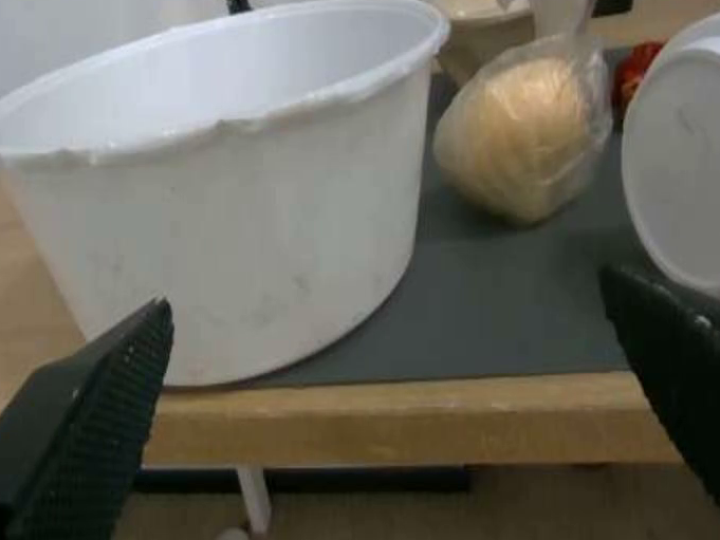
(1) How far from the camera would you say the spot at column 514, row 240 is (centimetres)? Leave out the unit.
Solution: 28.0
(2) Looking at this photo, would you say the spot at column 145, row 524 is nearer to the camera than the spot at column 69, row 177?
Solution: No.
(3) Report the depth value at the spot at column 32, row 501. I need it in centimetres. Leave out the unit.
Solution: 6.3
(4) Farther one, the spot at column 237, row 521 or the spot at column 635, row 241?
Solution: spot at column 237, row 521
